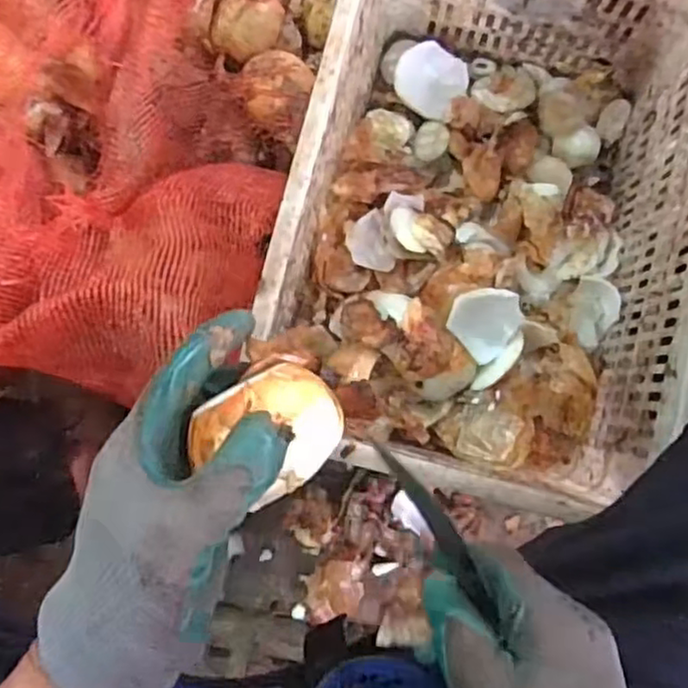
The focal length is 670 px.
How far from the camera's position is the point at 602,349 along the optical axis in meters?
0.724

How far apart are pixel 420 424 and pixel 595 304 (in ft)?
0.808

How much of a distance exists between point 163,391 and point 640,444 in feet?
1.365

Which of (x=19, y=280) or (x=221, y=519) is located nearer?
(x=221, y=519)

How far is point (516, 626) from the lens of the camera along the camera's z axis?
0.329m

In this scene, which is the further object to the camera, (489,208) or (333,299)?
(489,208)

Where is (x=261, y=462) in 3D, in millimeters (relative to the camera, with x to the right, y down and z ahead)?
(-38, 54, 315)

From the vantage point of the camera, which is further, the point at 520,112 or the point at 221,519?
the point at 520,112

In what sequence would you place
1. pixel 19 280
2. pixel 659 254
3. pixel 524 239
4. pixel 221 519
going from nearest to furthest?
pixel 221 519 < pixel 19 280 < pixel 659 254 < pixel 524 239

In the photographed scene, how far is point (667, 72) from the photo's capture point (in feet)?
2.330

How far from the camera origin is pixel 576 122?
2.542ft

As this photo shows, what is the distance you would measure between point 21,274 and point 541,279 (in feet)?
1.681

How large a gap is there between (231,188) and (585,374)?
40.3cm

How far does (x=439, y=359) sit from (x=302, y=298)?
5.90 inches

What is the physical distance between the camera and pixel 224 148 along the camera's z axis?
0.734m

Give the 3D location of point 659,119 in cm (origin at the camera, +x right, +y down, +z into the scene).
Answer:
(34.7, -24.8, 71.6)

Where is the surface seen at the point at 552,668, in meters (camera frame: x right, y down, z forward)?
(0.098, 0.151, 0.317)

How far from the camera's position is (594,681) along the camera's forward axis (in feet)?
1.040

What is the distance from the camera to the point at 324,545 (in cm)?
79.3

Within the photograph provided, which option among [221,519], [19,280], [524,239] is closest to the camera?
[221,519]

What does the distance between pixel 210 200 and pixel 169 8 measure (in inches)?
8.23

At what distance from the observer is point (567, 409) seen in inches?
26.61

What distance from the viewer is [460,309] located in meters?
0.634
